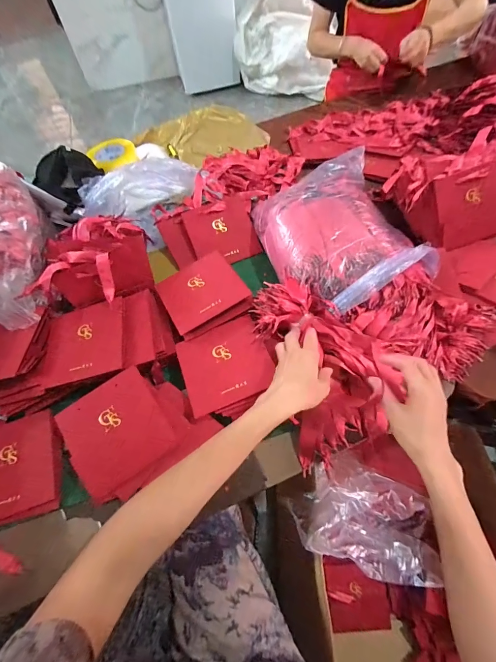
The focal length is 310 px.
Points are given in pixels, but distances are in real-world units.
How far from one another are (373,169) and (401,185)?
0.124m

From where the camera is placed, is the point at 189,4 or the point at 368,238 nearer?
the point at 368,238

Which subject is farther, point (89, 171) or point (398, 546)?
point (89, 171)

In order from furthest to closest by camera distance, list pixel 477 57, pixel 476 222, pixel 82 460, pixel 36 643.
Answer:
pixel 477 57 → pixel 476 222 → pixel 82 460 → pixel 36 643

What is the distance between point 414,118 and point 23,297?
39.88 inches

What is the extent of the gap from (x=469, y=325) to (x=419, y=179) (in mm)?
333

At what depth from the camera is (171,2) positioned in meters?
1.658

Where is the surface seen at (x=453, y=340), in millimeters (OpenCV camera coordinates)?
(336, 16, 505)

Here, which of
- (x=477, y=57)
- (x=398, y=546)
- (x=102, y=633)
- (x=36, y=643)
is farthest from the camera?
(x=477, y=57)

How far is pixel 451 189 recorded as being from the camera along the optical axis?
1.900 ft

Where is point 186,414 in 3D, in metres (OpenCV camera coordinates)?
(-0.094, 0.128, 0.472)

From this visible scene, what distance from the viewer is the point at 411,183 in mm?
646

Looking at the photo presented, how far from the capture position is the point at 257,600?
460mm

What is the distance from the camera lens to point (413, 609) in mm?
693

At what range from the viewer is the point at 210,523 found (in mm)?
471

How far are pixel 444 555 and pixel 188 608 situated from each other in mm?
360

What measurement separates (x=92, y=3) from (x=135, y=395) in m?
2.198

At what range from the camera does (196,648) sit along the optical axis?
0.421 metres

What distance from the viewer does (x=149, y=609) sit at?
46.3cm

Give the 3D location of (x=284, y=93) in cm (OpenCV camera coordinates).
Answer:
(21.3, -138.7, 180.3)

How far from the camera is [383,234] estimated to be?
54.7cm

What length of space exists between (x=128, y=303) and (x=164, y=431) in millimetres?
235

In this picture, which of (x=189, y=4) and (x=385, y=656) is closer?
(x=385, y=656)
